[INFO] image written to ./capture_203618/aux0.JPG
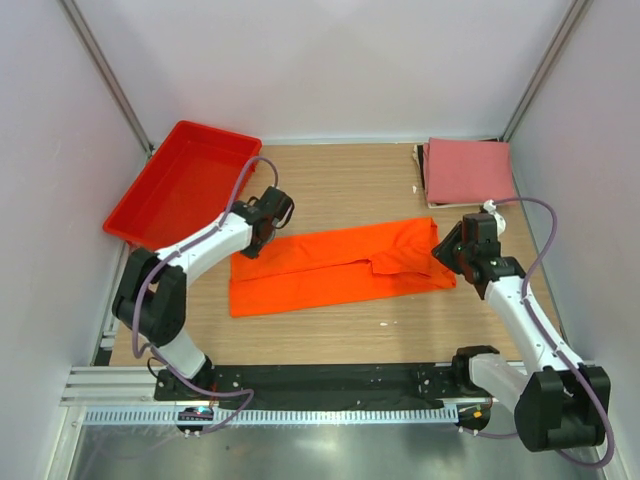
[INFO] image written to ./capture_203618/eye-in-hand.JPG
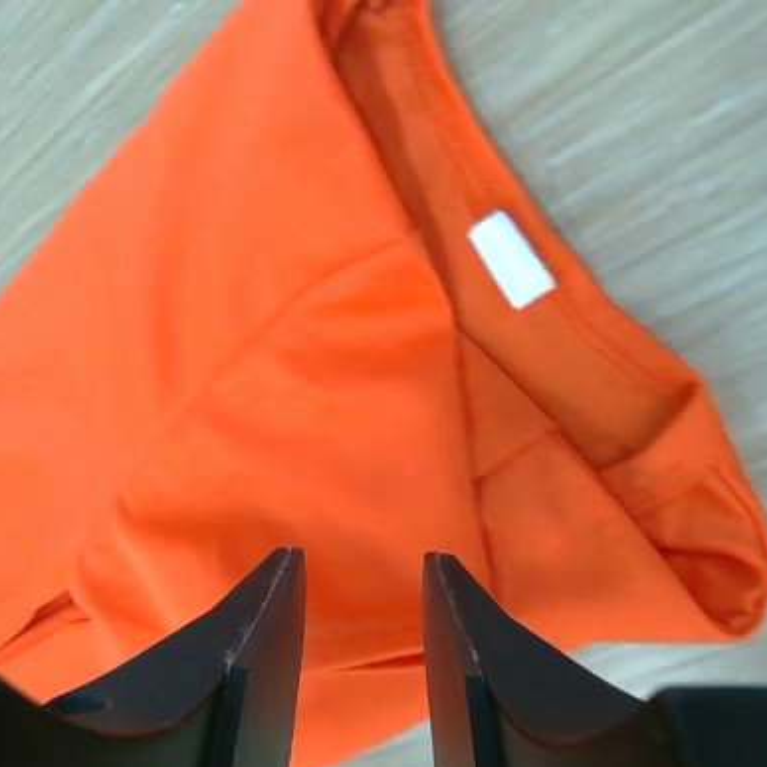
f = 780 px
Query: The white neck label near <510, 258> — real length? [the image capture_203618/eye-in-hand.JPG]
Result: about 2.7 cm
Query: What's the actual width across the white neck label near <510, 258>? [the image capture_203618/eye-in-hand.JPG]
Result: about 1.3 cm
